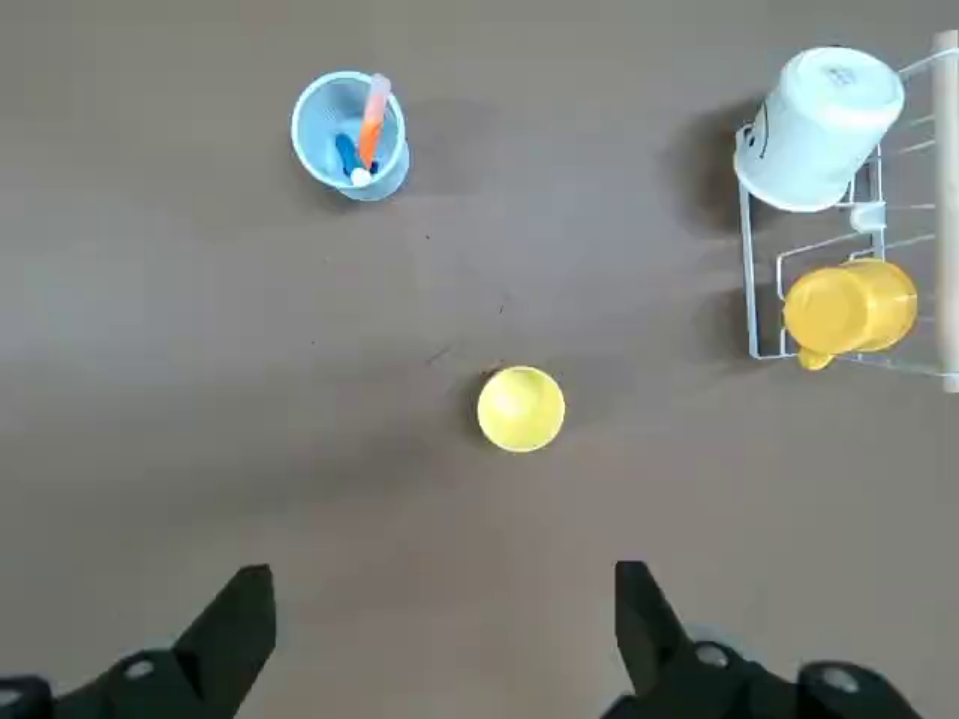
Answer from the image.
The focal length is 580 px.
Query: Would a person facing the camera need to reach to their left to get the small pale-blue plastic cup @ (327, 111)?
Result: no
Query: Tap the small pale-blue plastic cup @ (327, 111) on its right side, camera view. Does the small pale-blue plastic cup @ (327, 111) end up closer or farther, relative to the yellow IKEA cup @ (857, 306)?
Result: farther
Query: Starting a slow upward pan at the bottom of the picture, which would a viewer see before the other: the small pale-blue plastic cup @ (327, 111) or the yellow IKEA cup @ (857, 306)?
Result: the yellow IKEA cup
